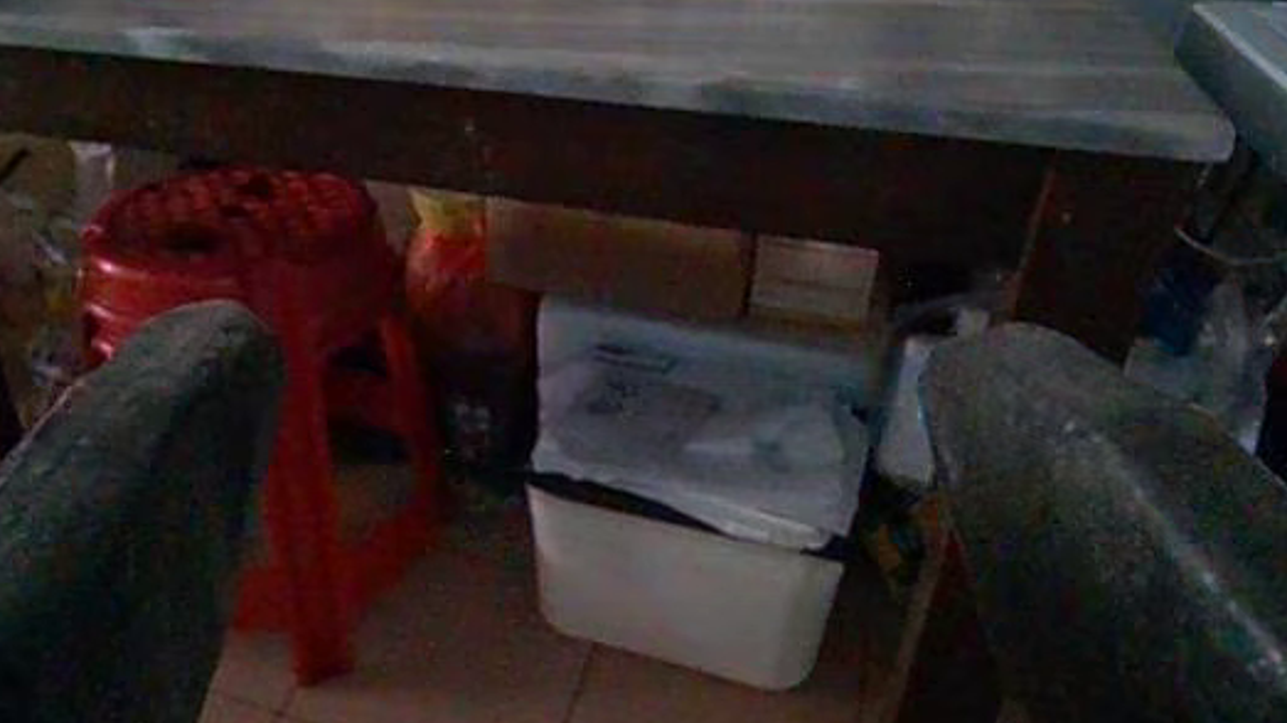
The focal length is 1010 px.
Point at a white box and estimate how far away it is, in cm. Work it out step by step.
Position in the image: (714, 603)
Opposite edges: (538, 560), (823, 629)
Span in pixels = sqrt((823 - 538)^2 + (629 - 560)^2) = 293 px
True span ≈ 28.7 cm
Distance = focal length * true span / span in pixels = 1010 * 28.7 / 293 = 98.9 cm
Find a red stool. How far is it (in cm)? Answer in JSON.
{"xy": [289, 244], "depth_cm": 91.8}
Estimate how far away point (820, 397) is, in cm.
101.8
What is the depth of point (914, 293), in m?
1.073
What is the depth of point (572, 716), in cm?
100.8
